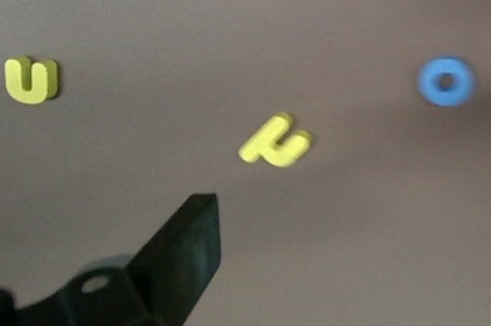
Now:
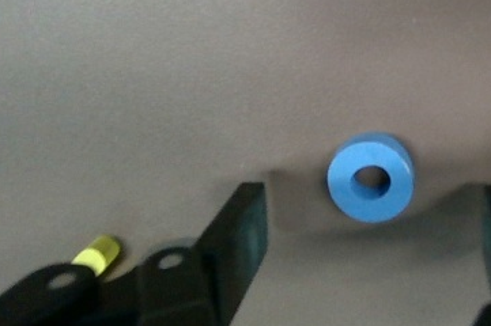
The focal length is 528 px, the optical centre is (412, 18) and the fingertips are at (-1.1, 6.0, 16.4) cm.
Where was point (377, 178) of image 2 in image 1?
[449, 80]
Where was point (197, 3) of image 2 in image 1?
out of view
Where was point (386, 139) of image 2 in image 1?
[455, 59]
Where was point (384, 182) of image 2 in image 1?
[454, 82]
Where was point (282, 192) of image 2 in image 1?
[391, 87]
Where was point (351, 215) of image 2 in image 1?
[432, 100]
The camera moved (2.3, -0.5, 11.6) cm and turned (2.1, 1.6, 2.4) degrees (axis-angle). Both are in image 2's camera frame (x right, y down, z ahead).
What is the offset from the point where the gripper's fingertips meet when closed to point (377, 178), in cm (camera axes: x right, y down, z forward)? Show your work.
Match in image 1: (449, 80)
Lens distortion: small
Corrected for the turn = (449, 80) rotated by (-2.1, -1.6, -2.4) degrees = (437, 98)
Parallax in y = 98 - 178 = -80 px
Pixels from centre = 98 - 18 = 80 px
Depth = (focal length * move down - pixels from centre * move ahead) / parallax = (528 * (-0.5) - 80 * 11.6) / (-80) = (-264 - 928) / (-80) = -1192 / (-80) = 14.9 cm
Right of the camera = (x - centre x) * depth / focal length = (377 - 412) * 14.9 / 528 = -1.0 cm
Down from the camera = (y - centre y) * depth / focal length = (178 - 18) * 14.9 / 528 = 4.5 cm
From the fingertips = (right, down, depth) - fingertips = (-1.0, 4.5, 14.9) - (-1.1, 6.0, 16.4) = (0.1, -1.5, -1.5) cm
If I closed now, would that point be between the fingertips? maybe
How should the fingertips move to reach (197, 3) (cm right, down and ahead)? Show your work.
Match in image 1: out of view, so can't triangulate
Depth: about 15.0 cm
Right of the camera = (x - centre x) * depth / focal length = (197 - 412) * 15.0 / 528 = -6.1 cm
Down from the camera = (y - centre y) * depth / focal length = (3 - 18) * 15.0 / 528 = -0.4 cm
From the fingertips = (right, down, depth) - fingertips = (-6.1, -0.4, 15.0) - (-1.1, 6.0, 16.4) = (-5.0, -6.4, -1.4) cm
If I closed now, would that point be between the fingertips? no
